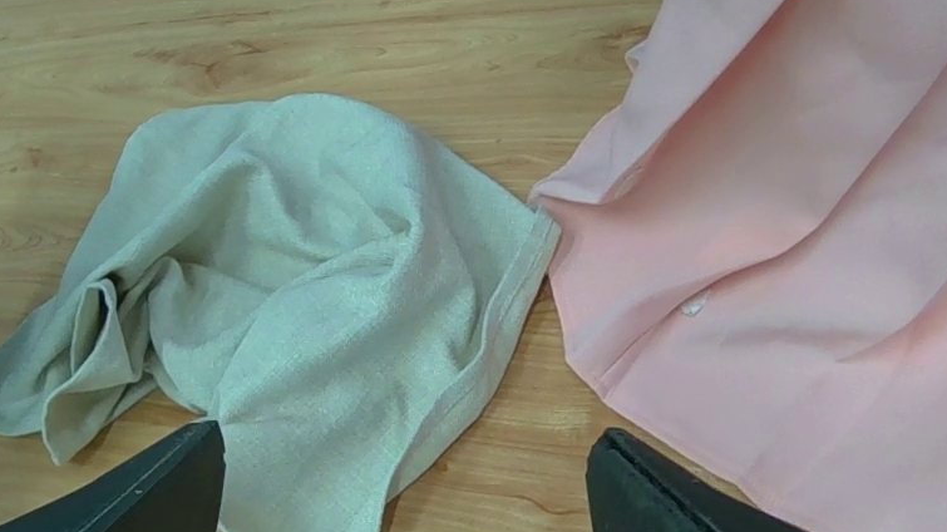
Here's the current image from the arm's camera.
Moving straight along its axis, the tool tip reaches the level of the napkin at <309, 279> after 232 millimetres.
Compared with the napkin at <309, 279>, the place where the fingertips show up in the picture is lower.
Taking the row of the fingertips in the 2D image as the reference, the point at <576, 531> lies below it.
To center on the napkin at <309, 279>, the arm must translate left.
